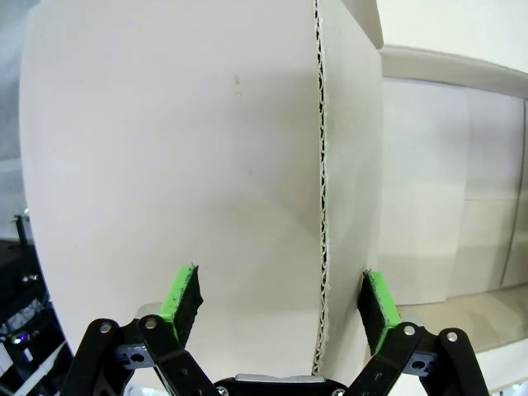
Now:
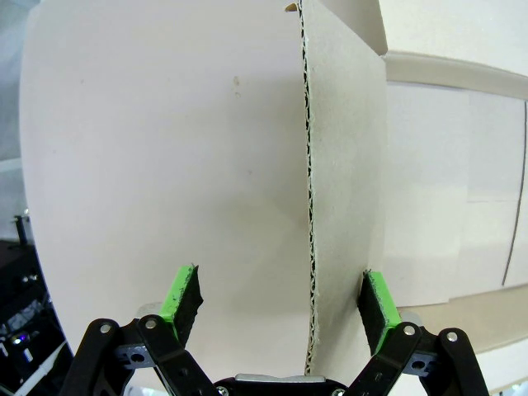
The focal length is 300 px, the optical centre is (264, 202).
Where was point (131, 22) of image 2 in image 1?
[130, 23]
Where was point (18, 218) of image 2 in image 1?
[18, 217]
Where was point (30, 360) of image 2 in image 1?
[30, 359]
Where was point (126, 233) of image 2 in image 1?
[125, 233]
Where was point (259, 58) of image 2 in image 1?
[257, 58]
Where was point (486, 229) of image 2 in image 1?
[484, 228]
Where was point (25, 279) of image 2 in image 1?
[25, 278]
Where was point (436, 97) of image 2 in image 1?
[434, 96]
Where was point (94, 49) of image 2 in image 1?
[93, 49]
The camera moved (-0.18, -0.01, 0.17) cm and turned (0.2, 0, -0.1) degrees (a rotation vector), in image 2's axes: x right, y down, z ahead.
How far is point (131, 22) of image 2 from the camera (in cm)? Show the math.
Same point in image 1: (130, 23)
Lens distortion: too large to triangulate
Estimated depth ≈ 26.9 cm
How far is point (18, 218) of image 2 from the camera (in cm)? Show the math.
Same point in image 1: (18, 217)
Lens distortion: too large to triangulate
Estimated depth ≈ 132.8 cm
